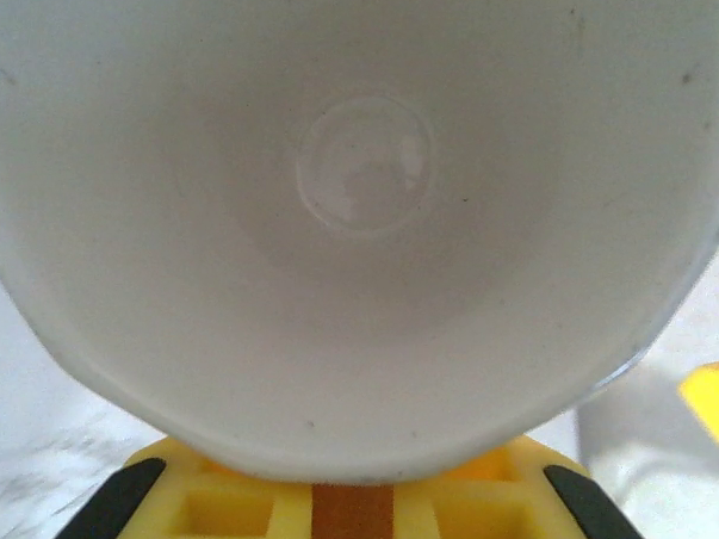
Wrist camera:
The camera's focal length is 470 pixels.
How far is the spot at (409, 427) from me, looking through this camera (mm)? Around 56 millimeters
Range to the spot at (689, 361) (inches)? Around 26.7 inches
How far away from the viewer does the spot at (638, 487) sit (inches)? Around 27.6 inches
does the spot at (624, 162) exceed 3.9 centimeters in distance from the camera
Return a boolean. True
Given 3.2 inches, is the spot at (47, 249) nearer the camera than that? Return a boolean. True
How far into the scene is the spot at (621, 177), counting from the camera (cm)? Around 6.3 centimeters
